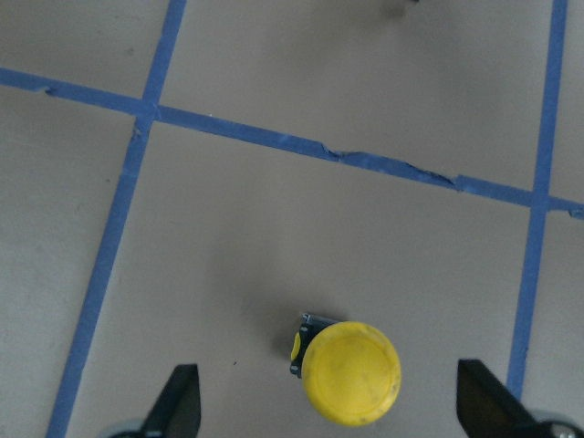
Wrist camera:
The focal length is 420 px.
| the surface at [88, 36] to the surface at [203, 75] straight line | 7.2 cm. |
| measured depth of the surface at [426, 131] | 25.5 cm. |
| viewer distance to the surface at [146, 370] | 22.8 cm. |
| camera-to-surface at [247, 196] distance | 24.4 cm. |
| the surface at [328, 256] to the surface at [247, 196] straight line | 5.8 cm. |
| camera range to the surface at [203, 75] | 25.3 cm. |
